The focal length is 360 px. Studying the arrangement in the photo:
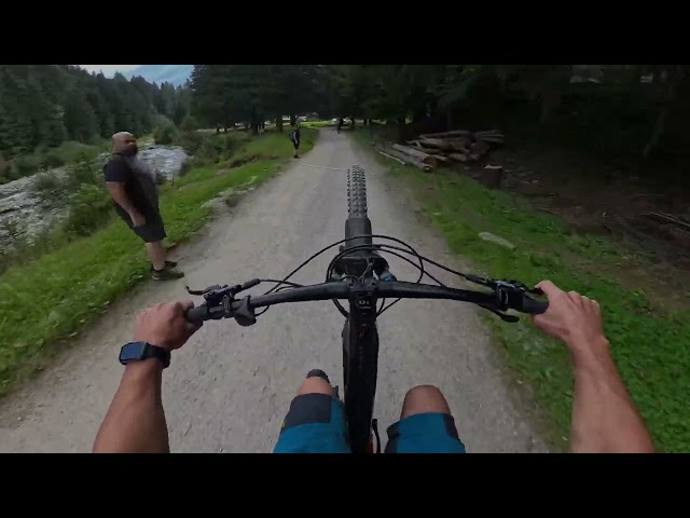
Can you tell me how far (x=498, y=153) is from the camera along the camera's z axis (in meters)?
15.7

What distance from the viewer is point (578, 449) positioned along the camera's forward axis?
112cm

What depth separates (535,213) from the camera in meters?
9.42

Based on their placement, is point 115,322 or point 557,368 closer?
point 557,368

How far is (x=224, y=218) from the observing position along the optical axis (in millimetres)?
8781

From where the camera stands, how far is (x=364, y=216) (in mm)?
3195

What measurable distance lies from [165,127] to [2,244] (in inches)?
1491

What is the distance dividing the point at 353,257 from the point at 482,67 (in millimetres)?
11000

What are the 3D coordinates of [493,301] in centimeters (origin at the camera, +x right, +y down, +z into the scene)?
(68, 20, 165)

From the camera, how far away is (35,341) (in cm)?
423

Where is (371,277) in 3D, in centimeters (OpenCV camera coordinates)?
(14, 10, 186)

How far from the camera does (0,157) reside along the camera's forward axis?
81.9 feet

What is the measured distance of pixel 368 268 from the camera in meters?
1.82

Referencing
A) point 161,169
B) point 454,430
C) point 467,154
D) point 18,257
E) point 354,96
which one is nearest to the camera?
point 454,430

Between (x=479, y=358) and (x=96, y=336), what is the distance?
467cm

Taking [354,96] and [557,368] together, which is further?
[354,96]

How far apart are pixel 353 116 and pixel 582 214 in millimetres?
27822

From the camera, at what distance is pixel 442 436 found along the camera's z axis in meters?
1.81

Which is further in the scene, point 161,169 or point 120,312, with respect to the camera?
point 161,169

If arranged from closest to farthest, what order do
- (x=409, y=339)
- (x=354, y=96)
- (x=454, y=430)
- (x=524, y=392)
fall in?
(x=454, y=430)
(x=524, y=392)
(x=409, y=339)
(x=354, y=96)

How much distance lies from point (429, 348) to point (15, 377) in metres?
4.52

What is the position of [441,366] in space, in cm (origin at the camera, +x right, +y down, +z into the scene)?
(109, 121, 405)

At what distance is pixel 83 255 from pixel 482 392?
7274 mm
